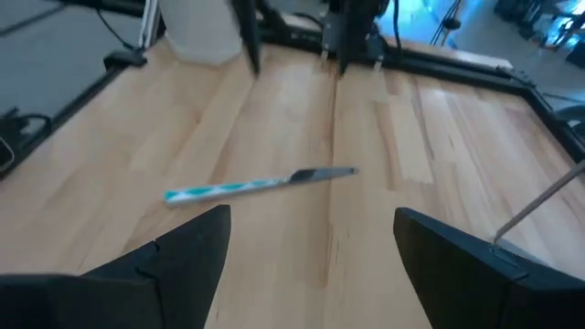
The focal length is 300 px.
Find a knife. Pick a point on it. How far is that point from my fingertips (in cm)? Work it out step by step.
Where the fingertips would meet: at (318, 217), depth ≈ 10.9 cm
Knife: at (260, 185), depth ≈ 33.0 cm
Ahead = object depth − fingertip depth = 33.0 − 10.9 = 22.1 cm
Right of the fingertips ≈ -4.3 cm
Down from the fingertips ≈ 0.3 cm
Total distance = √(ahead² + right² + down²) = √(22.1² + (-4.3)² + 0.3²) = 22.5 cm
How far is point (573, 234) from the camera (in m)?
0.355
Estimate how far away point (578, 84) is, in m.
2.931
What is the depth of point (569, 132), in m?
0.497
